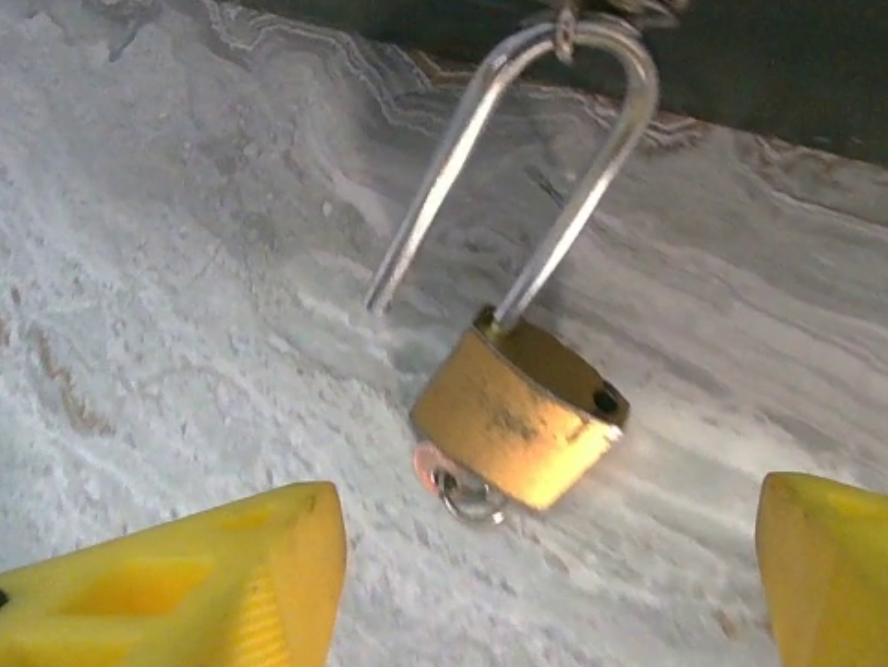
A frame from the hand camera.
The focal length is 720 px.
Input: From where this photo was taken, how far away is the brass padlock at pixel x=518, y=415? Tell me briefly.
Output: About 12 cm from the camera.
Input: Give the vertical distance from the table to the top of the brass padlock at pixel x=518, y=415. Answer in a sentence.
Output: It reaches 6 cm.
